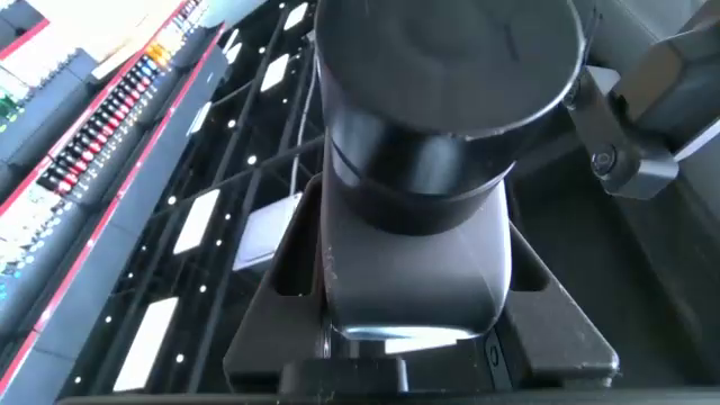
1. Where along the depth axis is the spot at column 665, row 78, counting from the camera in centimetres? Tell me briefly.
It's 18.7 centimeters away.
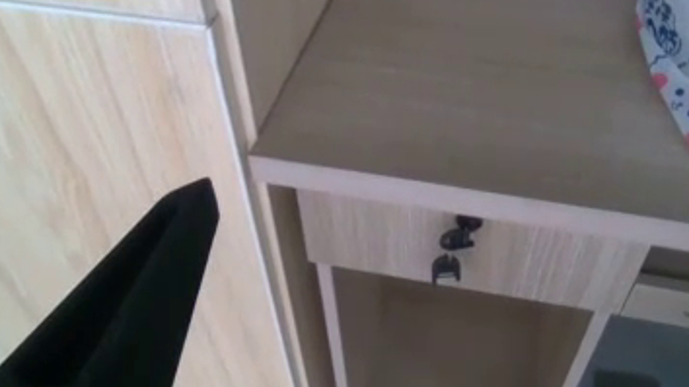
2. Where along the depth axis is the spot at column 141, row 59, counting from the camera in centimetres? Tell me briefly.
It's 44.3 centimeters away.
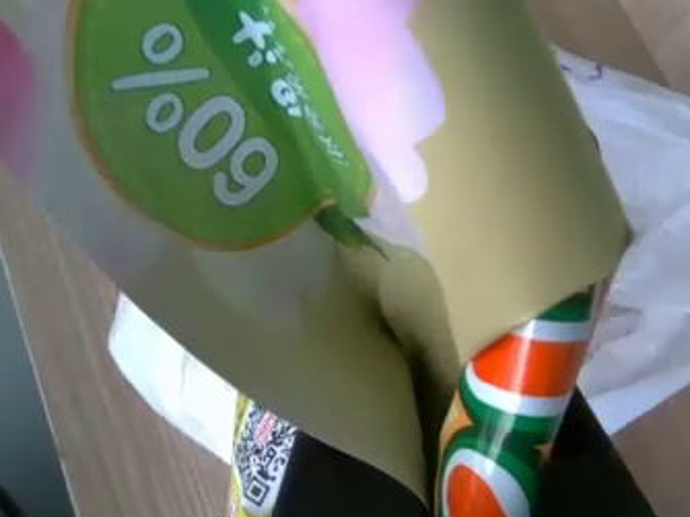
3. Where along the depth axis is the spot at column 87, row 404, counting from the camera in centimetres? Tell me briefly.
It's 37.6 centimeters away.
